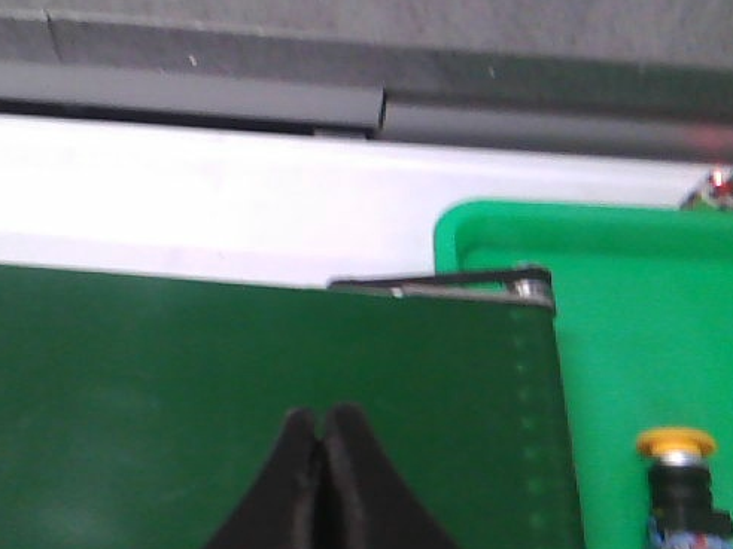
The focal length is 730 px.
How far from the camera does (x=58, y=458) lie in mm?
303

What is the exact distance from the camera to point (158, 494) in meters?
0.300

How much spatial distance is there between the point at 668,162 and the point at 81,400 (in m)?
0.440

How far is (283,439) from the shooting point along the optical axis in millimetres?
98

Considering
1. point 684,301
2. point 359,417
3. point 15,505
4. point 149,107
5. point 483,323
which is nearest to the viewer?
point 359,417

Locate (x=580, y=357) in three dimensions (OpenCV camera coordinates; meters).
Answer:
(0.125, 0.049, 0.443)

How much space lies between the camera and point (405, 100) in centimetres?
51.2

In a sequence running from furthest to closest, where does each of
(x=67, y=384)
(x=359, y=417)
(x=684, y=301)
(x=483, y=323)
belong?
(x=684, y=301) > (x=483, y=323) > (x=67, y=384) > (x=359, y=417)

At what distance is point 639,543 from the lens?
15.05 inches

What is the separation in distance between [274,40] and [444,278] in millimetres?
194

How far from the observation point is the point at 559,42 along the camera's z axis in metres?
0.479

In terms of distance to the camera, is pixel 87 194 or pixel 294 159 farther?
pixel 294 159

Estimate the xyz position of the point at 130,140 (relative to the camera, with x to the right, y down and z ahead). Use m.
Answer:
(-0.169, -0.096, 0.516)

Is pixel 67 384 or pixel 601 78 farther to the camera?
pixel 601 78

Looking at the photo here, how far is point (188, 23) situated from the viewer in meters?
0.456

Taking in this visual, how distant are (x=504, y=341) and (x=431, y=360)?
1.52 inches

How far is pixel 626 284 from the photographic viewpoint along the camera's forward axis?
47.7 centimetres

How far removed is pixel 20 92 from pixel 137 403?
0.300m

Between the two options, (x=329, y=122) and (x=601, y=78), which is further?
(x=329, y=122)

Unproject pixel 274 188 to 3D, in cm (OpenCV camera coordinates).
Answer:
(-6.3, -6.0, 50.1)

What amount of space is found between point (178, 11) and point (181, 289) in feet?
0.678

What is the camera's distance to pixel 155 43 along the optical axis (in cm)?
46.4

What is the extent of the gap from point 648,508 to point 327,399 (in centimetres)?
18.5
